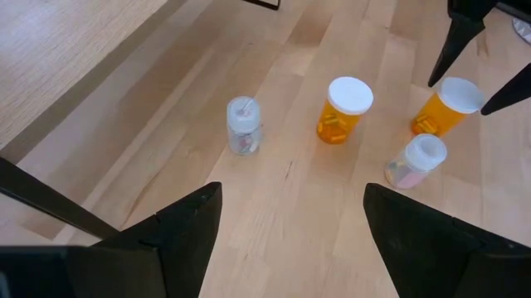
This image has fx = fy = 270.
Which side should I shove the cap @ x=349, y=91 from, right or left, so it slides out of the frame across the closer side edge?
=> left
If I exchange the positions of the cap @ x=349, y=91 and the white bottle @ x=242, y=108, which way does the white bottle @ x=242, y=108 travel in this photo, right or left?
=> right
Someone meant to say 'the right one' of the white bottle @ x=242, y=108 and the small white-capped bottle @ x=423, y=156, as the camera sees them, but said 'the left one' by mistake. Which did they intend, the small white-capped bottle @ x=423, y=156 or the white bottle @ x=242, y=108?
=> the small white-capped bottle
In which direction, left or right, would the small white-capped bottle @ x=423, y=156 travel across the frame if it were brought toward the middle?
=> left
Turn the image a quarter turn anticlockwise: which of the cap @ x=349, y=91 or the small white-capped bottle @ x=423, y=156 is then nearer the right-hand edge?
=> the small white-capped bottle
